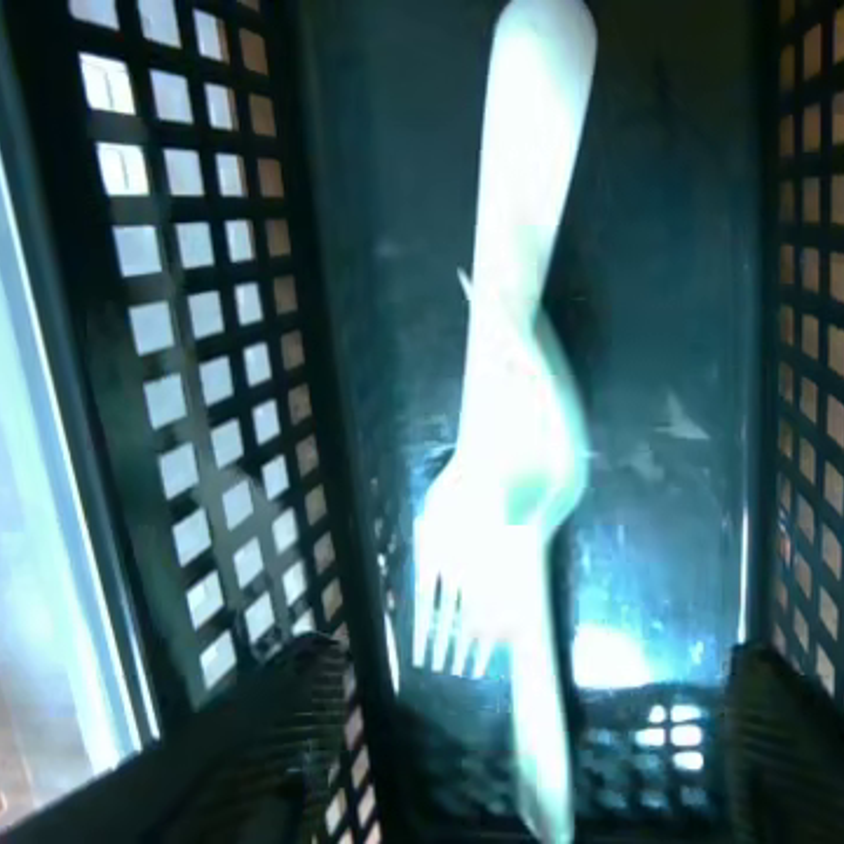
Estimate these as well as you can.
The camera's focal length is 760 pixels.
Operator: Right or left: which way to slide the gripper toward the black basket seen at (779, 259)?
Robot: right
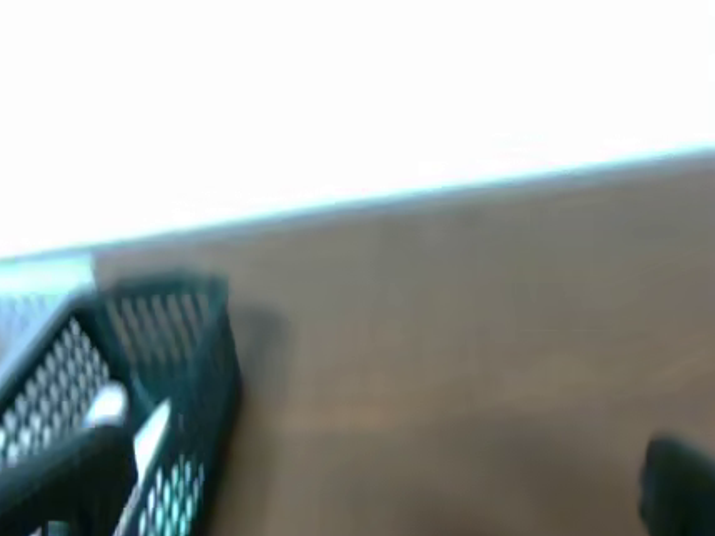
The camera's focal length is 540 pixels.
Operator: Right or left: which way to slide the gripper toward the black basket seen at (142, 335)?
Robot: left
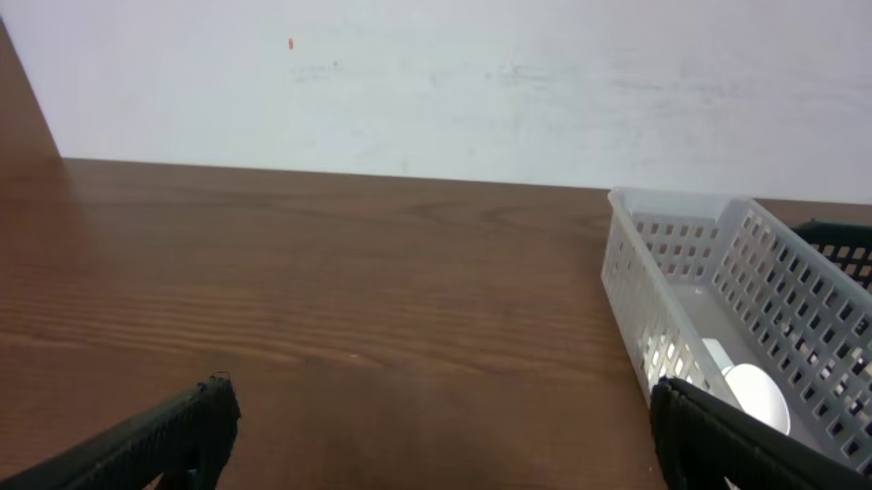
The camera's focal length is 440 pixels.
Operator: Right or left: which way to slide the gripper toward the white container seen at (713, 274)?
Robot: right
